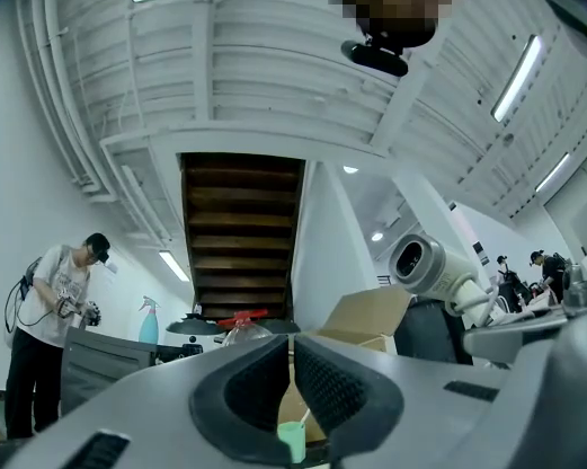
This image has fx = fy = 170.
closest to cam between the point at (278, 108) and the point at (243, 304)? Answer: point at (278, 108)
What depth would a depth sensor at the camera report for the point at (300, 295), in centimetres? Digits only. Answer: 218
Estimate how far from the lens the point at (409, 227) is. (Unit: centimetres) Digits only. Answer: 644
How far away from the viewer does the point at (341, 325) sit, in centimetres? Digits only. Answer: 78
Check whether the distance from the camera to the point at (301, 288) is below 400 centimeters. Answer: yes
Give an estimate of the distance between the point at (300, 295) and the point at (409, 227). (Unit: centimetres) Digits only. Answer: 653
